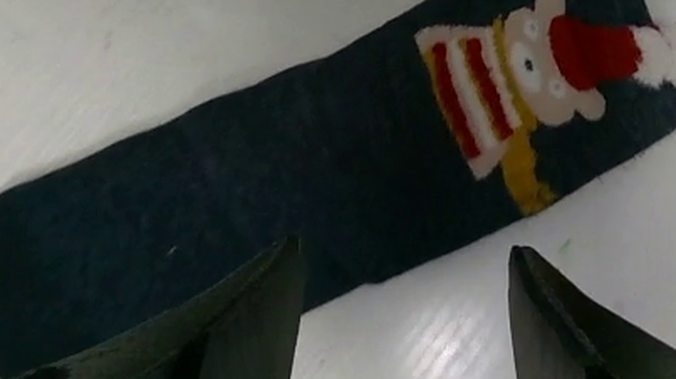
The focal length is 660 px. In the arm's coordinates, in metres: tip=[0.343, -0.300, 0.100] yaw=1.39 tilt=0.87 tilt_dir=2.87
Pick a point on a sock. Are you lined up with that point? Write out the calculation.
Sock: at (390, 150)
Spot straight below the gripper: (390, 226)
Error right in the picture ~ -0.001 m
Error up in the picture ~ 0.025 m
Picture right, in the arm's axes = (cos(yaw), sin(yaw)) = (cos(1.39), sin(1.39)) = (0.180, 0.984)
Picture up, in the arm's axes = (-sin(yaw), cos(yaw)) = (-0.984, 0.180)
Move = error right * picture right + error up * picture up = -0.001 * (0.180, 0.984) + 0.025 * (-0.984, 0.180) = (-0.025, 0.004) m
Target = tip + move = (0.343, -0.300) + (-0.025, 0.004) = (0.318, -0.296) m
Length of the move = sqrt((-0.025)**2 + 0.004**2) = 0.025 m
Lined up (within 0.02 m)? 0.025 >= 0.02, so no
